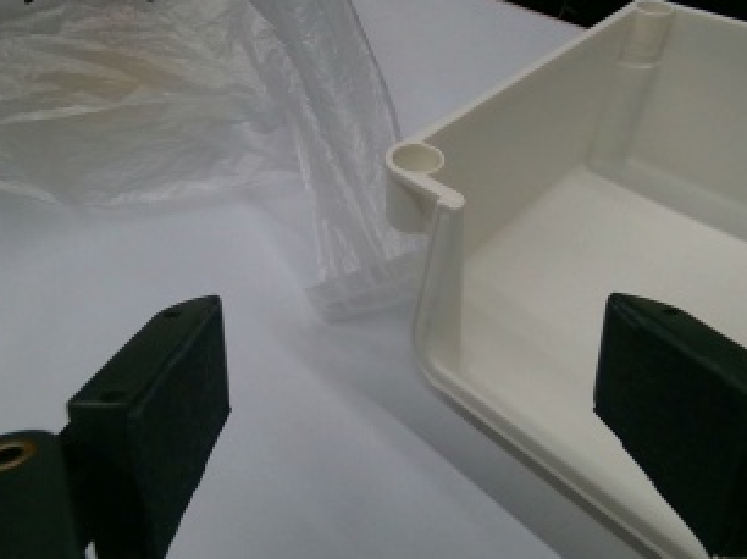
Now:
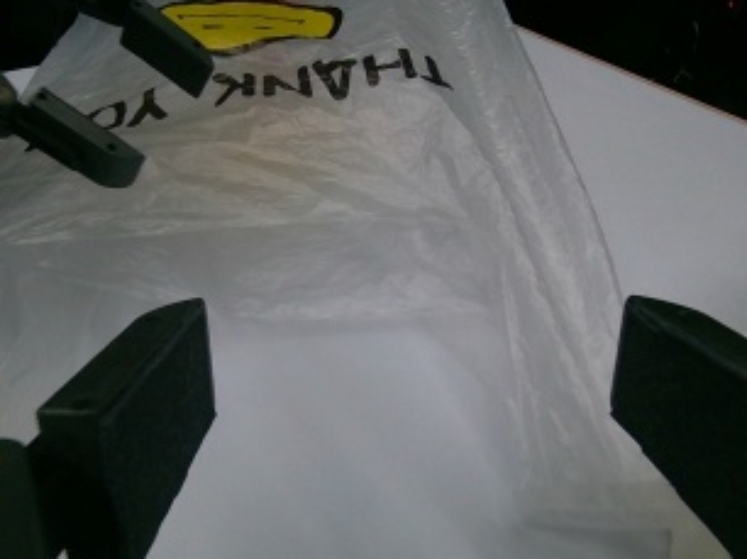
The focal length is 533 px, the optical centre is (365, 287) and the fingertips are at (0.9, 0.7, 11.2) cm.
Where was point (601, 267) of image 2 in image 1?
[385, 120]
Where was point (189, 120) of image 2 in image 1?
[1, 20]
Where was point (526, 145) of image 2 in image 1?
[328, 32]
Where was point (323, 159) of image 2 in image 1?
[133, 47]
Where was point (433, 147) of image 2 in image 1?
[235, 35]
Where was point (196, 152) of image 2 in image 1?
[9, 46]
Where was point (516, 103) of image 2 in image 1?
[321, 0]
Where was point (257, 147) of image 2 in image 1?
[68, 38]
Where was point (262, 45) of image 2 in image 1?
out of view
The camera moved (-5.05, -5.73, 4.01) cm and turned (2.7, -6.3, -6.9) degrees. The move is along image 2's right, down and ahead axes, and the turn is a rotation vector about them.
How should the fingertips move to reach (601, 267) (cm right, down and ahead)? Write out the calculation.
In image 1: (385, 120)
Lens distortion: small
Corrected for the turn = (385, 120) rotated by (-2.7, 6.3, 6.9) degrees = (462, 152)
Parallax in x = 462 − 601 = -139 px
Pixels from centre = 462 − 365 = 97 px
Depth = (focal length × move right − pixels from centre × move ahead) ÷ parallax = (533 × (-5.05) − 97 × 4.01) ÷ (-139) = (-2691.65 − 388.97) ÷ (-139) = -3080.62 ÷ (-139) = 22.2 cm
Right of the camera = (x − centre x) × depth ÷ focal length = (601 − 365) × 22.2 ÷ 533 = 9.8 cm
Down from the camera = (y − centre y) × depth ÷ focal length = (267 − 287) × 22.2 ÷ 533 = -0.8 cm
From the fingertips = (right, down, depth) − fingertips = (9.8, -0.8, 22.2) − (0.9, 0.7, 11.2) = (8.9, -1.5, 11.0) cm
If I closed now, would that point be between the fingertips? no
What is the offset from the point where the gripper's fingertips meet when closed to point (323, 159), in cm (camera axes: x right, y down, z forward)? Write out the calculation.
In image 1: (133, 47)
Lens distortion: small
Corrected for the turn = (133, 47) rotated by (-2.7, 6.3, 6.9) degrees = (230, 64)
Parallax in y = 64 − 159 = -95 px
Pixels from centre = 64 − 287 = -223 px
Depth = (focal length × move down − pixels from centre × move ahead) ÷ parallax = (533 × (-5.73) − (-223) × 4.01) ÷ (-95) = (-3054.09 − (-894.23)) ÷ (-95) = -2159.86 ÷ (-95) = 22.7 cm
Right of the camera = (x − centre x) × depth ÷ focal length = (323 − 365) × 22.7 ÷ 533 = -1.8 cm
Down from the camera = (y − centre y) × depth ÷ focal length = (159 − 287) × 22.7 ÷ 533 = -5.5 cm
From the fingertips = (right, down, depth) − fingertips = (-1.8, -5.5, 22.7) − (0.9, 0.7, 11.2) = (-2.7, -6.2, 11.5) cm
If I closed now, would that point be between the fingertips? no
